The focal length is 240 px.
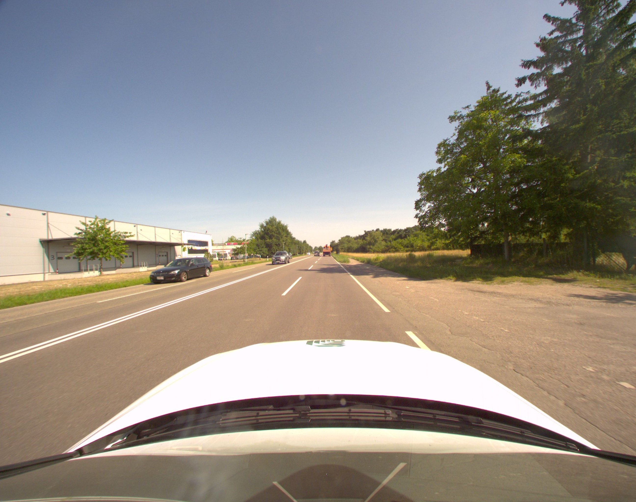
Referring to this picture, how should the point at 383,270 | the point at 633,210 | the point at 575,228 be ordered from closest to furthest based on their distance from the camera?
1. the point at 633,210
2. the point at 575,228
3. the point at 383,270

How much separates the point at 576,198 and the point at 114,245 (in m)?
34.9

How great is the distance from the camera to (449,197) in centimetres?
1693

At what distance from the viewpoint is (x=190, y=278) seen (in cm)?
1529

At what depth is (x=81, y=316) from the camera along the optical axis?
6.23 m

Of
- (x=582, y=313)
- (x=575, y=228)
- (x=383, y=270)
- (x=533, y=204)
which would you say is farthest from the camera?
(x=383, y=270)

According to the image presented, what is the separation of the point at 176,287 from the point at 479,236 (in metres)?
23.7

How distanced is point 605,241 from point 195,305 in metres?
18.1

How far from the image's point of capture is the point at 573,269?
11.0 meters

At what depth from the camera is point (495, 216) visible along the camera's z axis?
13.9 m

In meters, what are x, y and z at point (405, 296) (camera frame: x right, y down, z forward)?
(2.88, 1.59, 8.23)

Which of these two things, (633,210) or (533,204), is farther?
(533,204)

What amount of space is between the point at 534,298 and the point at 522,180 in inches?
411

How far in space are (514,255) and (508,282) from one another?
9.29m

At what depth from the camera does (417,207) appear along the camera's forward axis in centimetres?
2081

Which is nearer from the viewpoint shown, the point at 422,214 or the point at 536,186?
the point at 536,186

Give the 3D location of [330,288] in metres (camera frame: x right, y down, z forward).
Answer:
(0.33, 1.59, 9.87)

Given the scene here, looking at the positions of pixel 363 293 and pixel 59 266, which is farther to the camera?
pixel 59 266

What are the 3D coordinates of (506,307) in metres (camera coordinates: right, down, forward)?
(5.14, 1.59, 6.65)

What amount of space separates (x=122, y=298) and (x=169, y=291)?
1555 mm

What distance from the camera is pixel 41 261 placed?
31.5 meters

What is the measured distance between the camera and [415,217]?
21494 millimetres

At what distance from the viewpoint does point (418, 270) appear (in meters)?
15.6
